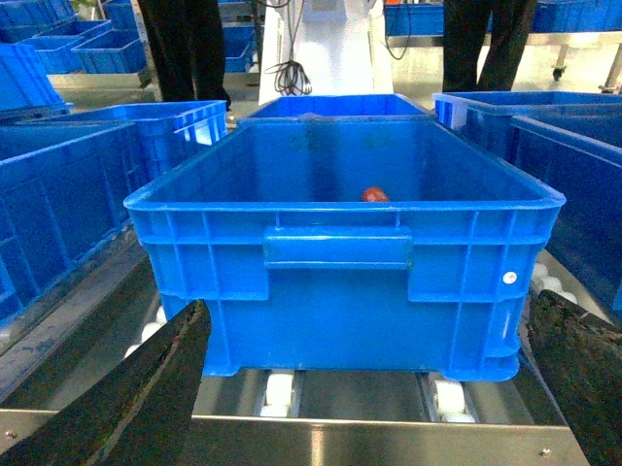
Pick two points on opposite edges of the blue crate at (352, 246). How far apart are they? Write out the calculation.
Real span ≈ 29.0 cm
Endpoints: (142, 243), (539, 250)
Apparent span = √((539 − 142)² + (250 − 243)²) = 397 px
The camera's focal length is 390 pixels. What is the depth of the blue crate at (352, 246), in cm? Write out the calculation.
Depth = focal length × real span ÷ apparent span = 390 × 29.0 ÷ 397 = 28.5 cm
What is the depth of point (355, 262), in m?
0.265
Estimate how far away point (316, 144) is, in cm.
65.3
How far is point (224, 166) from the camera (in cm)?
50.3
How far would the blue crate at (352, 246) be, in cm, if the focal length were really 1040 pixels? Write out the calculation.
Depth = focal length × real span ÷ apparent span = 1040 × 29.0 ÷ 397 = 76.0 cm
